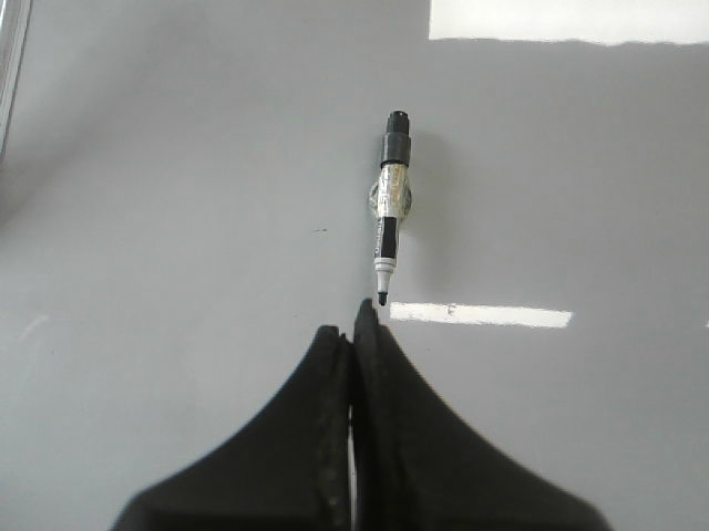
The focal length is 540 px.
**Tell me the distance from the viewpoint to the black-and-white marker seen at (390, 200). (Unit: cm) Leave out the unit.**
36.4

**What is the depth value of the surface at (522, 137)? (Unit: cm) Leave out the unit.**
40.0

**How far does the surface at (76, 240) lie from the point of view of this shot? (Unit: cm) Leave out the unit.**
38.5

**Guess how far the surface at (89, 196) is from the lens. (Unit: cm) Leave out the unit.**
39.2

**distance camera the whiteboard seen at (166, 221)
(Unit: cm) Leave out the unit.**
38.8

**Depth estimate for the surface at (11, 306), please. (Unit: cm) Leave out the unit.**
37.6

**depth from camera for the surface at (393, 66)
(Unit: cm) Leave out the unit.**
41.4

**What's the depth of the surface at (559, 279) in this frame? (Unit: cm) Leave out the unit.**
37.6

